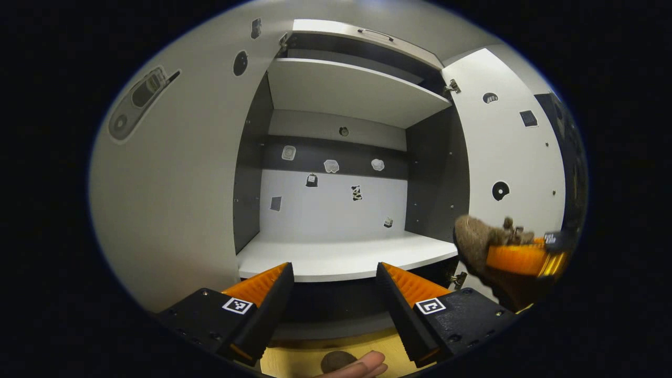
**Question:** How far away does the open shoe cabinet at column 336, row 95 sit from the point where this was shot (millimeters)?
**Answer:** ~394 mm

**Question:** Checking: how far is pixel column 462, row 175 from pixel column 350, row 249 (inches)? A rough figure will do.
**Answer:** ~13 in

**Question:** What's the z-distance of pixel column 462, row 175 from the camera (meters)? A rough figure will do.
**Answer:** ~0.33 m

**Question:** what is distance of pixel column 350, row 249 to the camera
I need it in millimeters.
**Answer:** ~348 mm

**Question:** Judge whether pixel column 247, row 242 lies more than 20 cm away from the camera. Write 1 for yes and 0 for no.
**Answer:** 1

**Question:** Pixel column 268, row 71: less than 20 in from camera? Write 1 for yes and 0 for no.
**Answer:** 1

